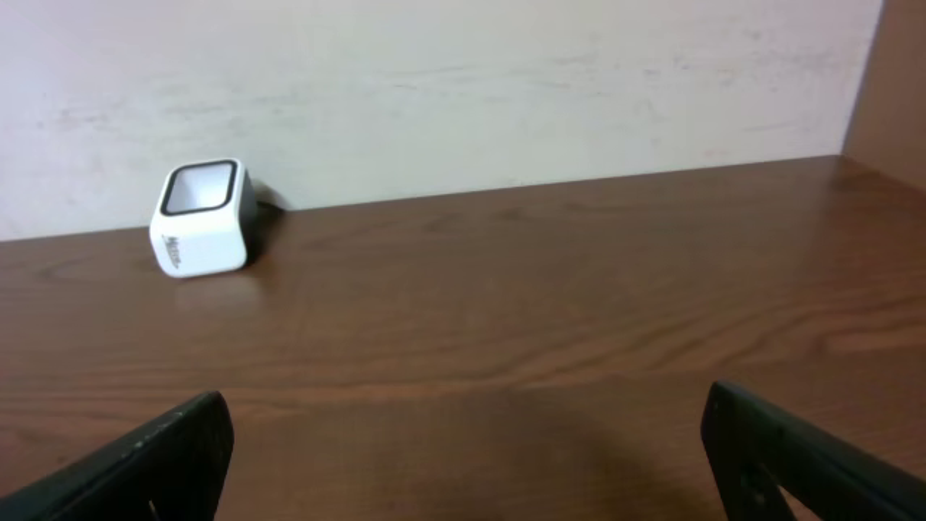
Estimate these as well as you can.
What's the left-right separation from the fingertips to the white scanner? left by 0.25 metres
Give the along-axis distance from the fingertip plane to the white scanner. 0.36 metres
